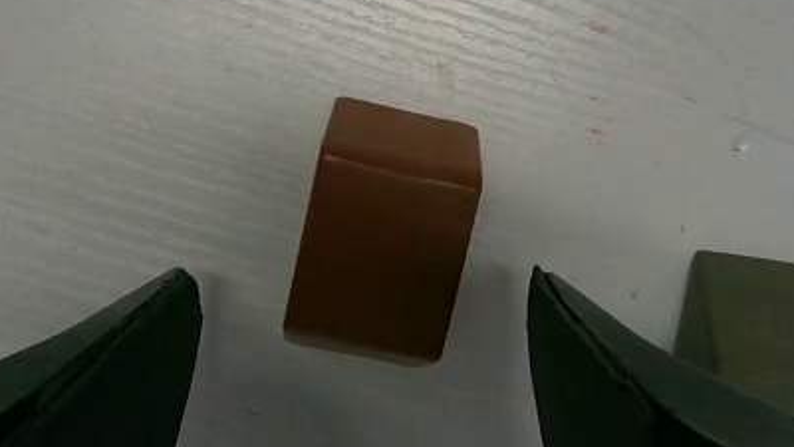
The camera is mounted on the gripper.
Which side of the brown block at (397, 187), right or left in the camera view, faces away from the dark grey-brown block at (759, 326)? Answer: left
Which side of the image, right or left, is nearer to the dark grey-brown block at (759, 326)? Answer: right
Ranking the objects by how close they appear to the image's bottom edge, closest first, does the brown block at (397, 187) rank above the dark grey-brown block at (759, 326)? Answer: no
